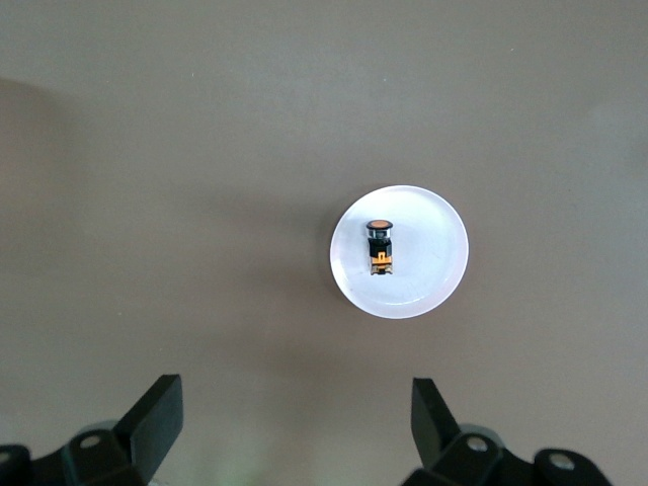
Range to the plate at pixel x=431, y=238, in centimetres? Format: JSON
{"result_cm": 53.3}

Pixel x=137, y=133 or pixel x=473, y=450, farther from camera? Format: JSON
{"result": "pixel x=137, y=133"}

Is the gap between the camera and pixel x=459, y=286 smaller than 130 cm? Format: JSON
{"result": true}

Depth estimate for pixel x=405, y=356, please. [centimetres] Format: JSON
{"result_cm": 58.2}

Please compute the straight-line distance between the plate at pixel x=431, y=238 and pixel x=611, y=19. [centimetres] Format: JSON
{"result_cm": 33.6}

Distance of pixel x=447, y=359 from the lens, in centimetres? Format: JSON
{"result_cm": 58.2}

